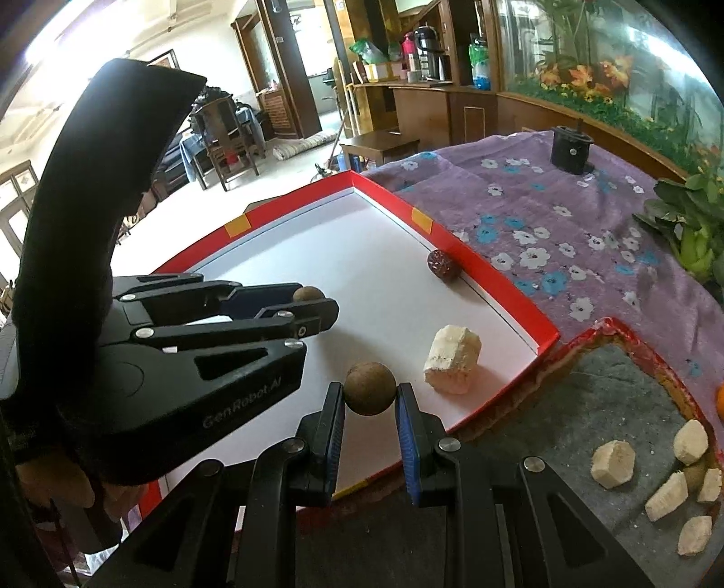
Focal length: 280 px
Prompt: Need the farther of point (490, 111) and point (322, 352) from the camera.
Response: Point (490, 111).

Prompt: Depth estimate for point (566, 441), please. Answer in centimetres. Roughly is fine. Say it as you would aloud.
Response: Eleven centimetres.

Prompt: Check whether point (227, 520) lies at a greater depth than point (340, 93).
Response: No.

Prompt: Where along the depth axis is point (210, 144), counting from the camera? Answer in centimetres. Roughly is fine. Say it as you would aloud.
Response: Two hundred eight centimetres.

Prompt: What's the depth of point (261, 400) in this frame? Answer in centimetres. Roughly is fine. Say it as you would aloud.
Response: Eight centimetres.

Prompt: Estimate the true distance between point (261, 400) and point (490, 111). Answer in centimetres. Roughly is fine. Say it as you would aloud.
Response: One hundred forty-nine centimetres.

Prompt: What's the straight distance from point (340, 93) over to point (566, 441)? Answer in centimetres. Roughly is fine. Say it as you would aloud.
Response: Two hundred thirty centimetres.

